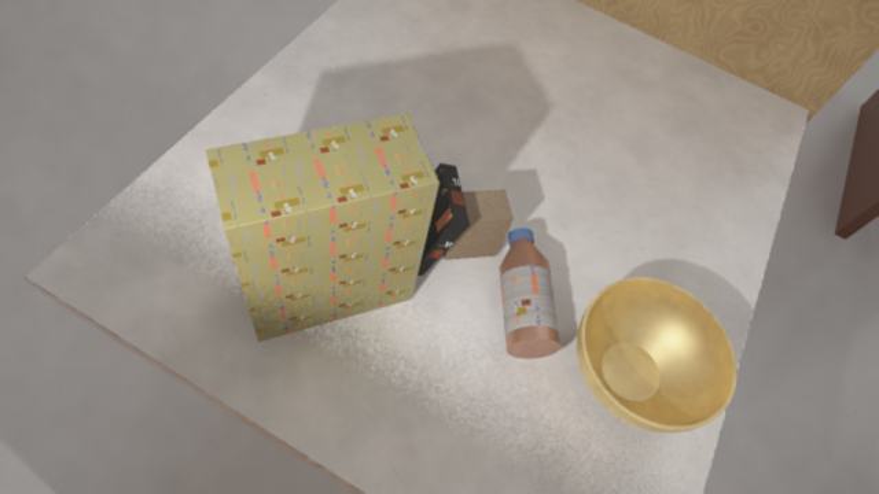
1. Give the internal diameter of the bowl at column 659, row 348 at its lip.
158 mm
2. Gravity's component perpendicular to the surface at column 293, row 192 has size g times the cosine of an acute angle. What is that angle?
0°
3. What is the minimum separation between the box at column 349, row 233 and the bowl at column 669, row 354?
178 mm
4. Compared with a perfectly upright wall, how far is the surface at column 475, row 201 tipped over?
90°
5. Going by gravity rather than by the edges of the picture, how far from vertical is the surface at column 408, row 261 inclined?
0°
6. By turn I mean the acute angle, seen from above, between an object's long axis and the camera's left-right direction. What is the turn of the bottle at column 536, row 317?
89°
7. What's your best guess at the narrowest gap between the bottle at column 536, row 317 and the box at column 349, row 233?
100 mm
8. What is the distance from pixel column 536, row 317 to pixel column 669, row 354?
174 mm
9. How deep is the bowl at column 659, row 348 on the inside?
70 mm
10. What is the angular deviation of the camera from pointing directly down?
32°
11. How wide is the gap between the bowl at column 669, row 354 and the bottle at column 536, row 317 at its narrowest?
17 mm
